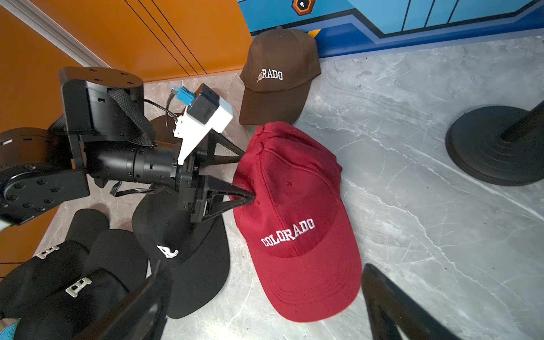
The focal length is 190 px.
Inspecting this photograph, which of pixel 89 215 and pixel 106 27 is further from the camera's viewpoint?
pixel 106 27

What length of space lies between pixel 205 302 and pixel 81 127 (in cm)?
29.3

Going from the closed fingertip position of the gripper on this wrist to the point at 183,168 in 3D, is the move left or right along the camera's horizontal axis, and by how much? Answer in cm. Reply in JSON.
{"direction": "left", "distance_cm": 10.2}

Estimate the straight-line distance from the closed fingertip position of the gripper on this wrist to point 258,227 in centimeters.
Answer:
17.1

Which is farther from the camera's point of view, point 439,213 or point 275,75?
point 275,75

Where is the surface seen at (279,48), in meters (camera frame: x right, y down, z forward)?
(0.027, -0.222, 0.387)

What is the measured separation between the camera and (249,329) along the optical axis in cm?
30.0

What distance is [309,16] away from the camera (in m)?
0.401

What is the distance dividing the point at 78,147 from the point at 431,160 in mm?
467

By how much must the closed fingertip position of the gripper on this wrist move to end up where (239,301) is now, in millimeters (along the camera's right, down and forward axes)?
(-46, 162, 225)

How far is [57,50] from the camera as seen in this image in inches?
23.91

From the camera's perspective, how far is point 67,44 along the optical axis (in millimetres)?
614

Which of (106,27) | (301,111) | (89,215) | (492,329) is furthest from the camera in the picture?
(106,27)

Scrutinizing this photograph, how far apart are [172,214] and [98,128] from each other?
16.3 centimetres

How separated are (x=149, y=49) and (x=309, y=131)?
548mm

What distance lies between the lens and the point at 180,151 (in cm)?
25.9

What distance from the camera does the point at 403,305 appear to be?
0.224 feet

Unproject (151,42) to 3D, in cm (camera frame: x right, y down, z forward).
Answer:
(-33.1, -33.5, 55.3)

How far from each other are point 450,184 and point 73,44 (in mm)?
1043

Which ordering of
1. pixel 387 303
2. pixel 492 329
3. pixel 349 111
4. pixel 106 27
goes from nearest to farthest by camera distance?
pixel 387 303 → pixel 492 329 → pixel 349 111 → pixel 106 27

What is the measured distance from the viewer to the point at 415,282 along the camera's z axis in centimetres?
25.5

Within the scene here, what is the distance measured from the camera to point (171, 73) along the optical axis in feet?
2.147

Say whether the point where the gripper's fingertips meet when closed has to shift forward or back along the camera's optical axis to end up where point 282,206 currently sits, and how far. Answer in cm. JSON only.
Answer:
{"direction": "forward", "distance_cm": 15.5}

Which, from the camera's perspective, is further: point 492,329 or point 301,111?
point 301,111

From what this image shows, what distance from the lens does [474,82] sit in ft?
1.051

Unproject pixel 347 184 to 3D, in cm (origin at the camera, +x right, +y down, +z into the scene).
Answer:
(14.2, 2.9, 33.0)

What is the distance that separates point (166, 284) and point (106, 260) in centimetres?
44.9
